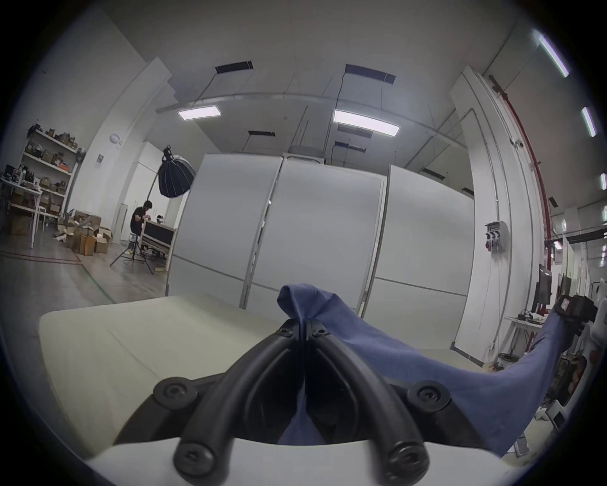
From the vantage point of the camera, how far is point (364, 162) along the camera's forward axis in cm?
709.8

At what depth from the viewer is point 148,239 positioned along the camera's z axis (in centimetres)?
300.4

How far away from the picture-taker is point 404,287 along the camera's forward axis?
1.409m

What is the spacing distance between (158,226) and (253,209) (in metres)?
2.924

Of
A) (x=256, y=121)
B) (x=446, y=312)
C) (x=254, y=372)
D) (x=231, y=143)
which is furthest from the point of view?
(x=231, y=143)

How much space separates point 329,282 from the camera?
1480 mm

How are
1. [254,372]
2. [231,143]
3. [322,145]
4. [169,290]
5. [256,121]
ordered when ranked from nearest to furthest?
[254,372] → [169,290] → [256,121] → [322,145] → [231,143]

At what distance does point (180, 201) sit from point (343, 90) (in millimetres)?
7280

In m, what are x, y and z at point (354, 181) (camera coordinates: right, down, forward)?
(0.478, -0.586, 1.571)

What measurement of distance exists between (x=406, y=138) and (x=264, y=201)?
19.676 ft

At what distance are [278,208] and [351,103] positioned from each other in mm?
3400

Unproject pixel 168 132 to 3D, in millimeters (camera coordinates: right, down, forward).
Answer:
(-5367, -4433, 4886)

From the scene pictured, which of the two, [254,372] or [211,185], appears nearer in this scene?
[254,372]

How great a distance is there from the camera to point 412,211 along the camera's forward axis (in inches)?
58.43

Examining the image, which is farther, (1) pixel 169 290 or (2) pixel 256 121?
(2) pixel 256 121

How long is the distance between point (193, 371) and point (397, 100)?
5928mm

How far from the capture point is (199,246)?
160.0 cm

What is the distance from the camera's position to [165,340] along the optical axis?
1.576 ft

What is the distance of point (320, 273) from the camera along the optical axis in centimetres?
149.4

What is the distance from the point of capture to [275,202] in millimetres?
1597

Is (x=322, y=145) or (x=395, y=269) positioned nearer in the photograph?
(x=395, y=269)

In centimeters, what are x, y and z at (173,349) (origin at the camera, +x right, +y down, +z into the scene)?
(-46.5, 37.6, 45.6)

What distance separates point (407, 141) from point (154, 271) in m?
7.868
